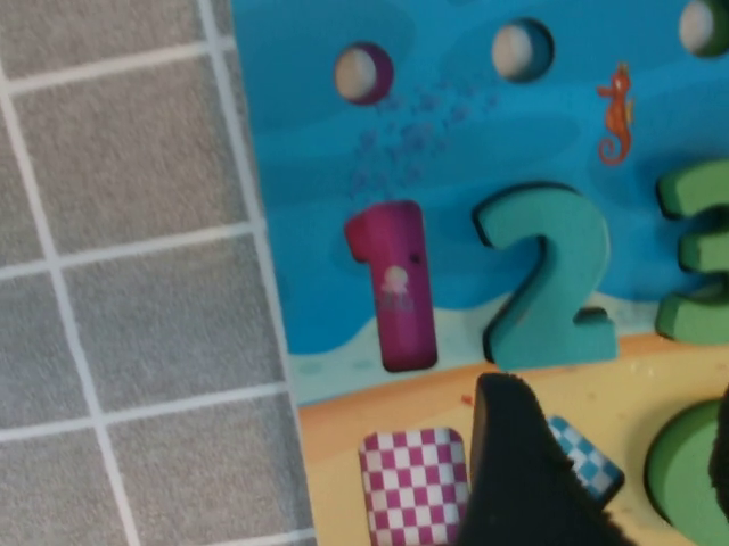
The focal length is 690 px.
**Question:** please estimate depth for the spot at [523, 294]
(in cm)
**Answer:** Roughly 15.3 cm from the viewpoint.

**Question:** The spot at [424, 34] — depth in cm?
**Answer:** 14.2 cm from the camera.

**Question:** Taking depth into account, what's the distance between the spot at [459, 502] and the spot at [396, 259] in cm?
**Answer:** Looks like 6.4 cm.

